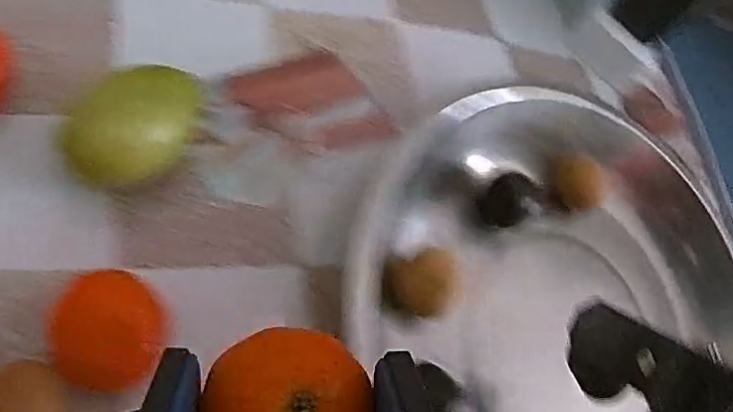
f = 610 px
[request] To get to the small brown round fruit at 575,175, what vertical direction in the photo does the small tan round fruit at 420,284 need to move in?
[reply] up
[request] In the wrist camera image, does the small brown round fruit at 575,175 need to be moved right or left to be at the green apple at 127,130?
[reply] left
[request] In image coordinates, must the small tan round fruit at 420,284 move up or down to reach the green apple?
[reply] up
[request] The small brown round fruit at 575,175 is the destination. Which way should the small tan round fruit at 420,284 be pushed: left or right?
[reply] right
